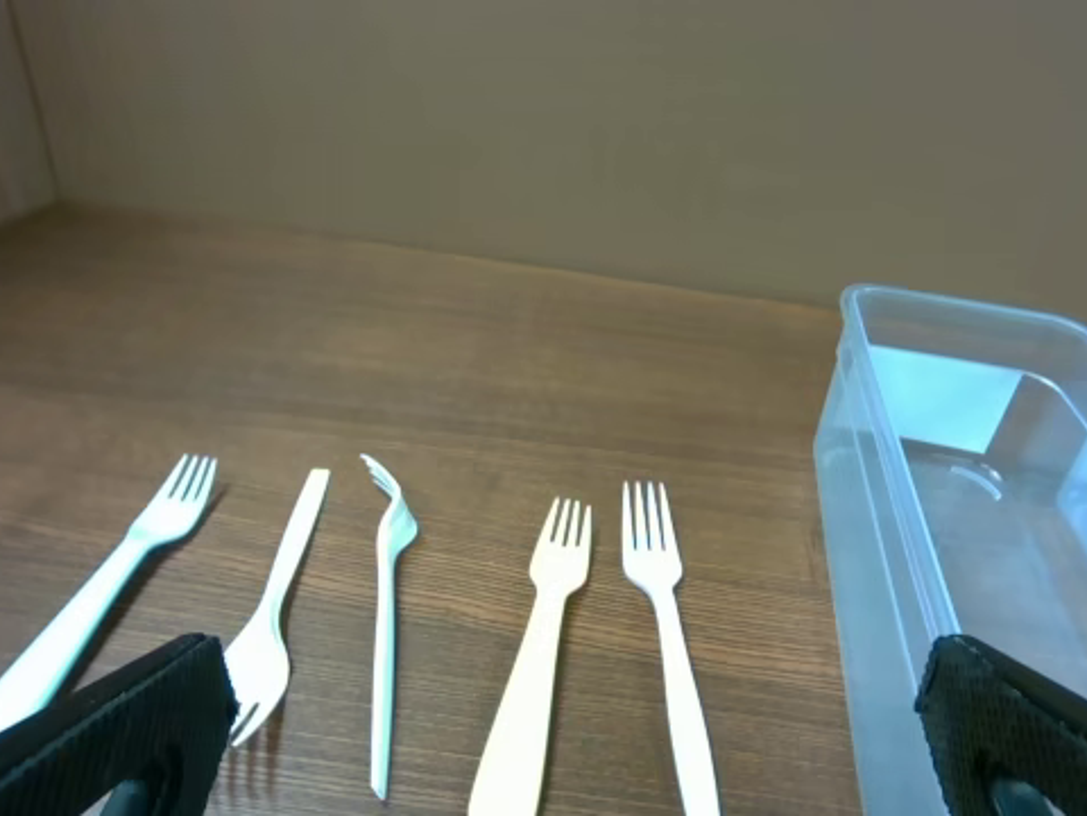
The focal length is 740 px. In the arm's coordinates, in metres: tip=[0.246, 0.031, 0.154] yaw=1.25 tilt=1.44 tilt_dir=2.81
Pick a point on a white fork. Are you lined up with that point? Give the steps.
White fork: pixel (515, 758)
Spot straight below the gripper: below the image
Error right in the image ≈ -0.006 m
Error up in the image ≈ 0.087 m
Image right, in the arm's axes = (cos(yaw), sin(yaw)) = (cos(1.25), sin(1.25)) = (0.315, 0.949)
Image up, in the arm's axes = (-sin(yaw), cos(yaw)) = (-0.949, 0.315)
Move = error right * image right + error up * image up = -0.006 * (0.315, 0.949) + 0.087 * (-0.949, 0.315) = (-0.084, 0.022) m
New position = tip + move = (0.246, 0.031) + (-0.084, 0.022) = (0.162, 0.053) m
Length of the move = sqrt((-0.084)^2 + 0.022^2) = 0.087 m
Lined up (within 0.02 m)? 0.087 >= 0.02, so no
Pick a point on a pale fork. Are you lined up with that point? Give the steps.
Pale fork: pixel (30, 681)
Spot straight below the gripper: below the image
Error right in the image ≈ -0.180 m
Error up in the image ≈ 0.100 m
Image right, in the arm's axes = (cos(yaw), sin(yaw)) = (cos(1.25), sin(1.25)) = (0.315, 0.949)
Image up, in the arm's axes = (-sin(yaw), cos(yaw)) = (-0.949, 0.315)
Move = error right * image right + error up * image up = -0.180 * (0.315, 0.949) + 0.100 * (-0.949, 0.315) = (-0.152, -0.139) m
New position = tip + move = (0.246, 0.031) + (-0.152, -0.139) = (0.094, -0.108) m
Length of the move = sqrt((-0.152)^2 + (-0.139)^2) = 0.206 m
Lined up (within 0.02 m)? 0.206 >= 0.02, so no
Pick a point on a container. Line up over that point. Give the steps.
Container: pixel (1047, 529)
Spot straight below the gripper: below the image
Error right in the image ≈ 0.270 m
Error up in the image ≈ 0.234 m
Image right, in the arm's axes = (cos(yaw), sin(yaw)) = (cos(1.25), sin(1.25)) = (0.315, 0.949)
Image up, in the arm's axes = (-sin(yaw), cos(yaw)) = (-0.949, 0.315)
Move = error right * image right + error up * image up = 0.270 * (0.315, 0.949) + 0.234 * (-0.949, 0.315) = (-0.137, 0.330) m
New position = tip + move = (0.246, 0.031) + (-0.137, 0.330) = (0.109, 0.361) m
Length of the move = sqrt((-0.137)^2 + 0.330^2) = 0.357 m
Lined up before the move (within 0.02 m)? 0.357 >= 0.02, so no
